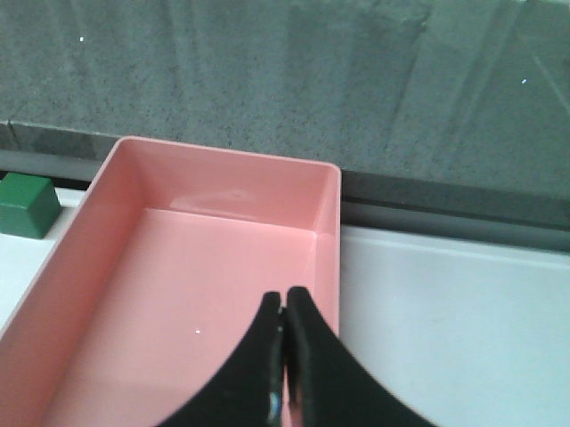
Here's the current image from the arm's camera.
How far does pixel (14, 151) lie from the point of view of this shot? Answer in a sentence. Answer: The depth of pixel (14, 151) is 519 millimeters.
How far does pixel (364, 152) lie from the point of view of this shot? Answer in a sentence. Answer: The depth of pixel (364, 152) is 509 millimeters.
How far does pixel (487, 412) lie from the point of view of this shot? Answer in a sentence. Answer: The depth of pixel (487, 412) is 396 millimeters.
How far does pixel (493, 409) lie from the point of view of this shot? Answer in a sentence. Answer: The depth of pixel (493, 409) is 399 millimeters.
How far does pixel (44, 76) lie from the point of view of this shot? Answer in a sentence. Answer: The depth of pixel (44, 76) is 561 millimeters.
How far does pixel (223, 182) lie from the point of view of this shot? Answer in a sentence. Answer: The depth of pixel (223, 182) is 493 millimeters.
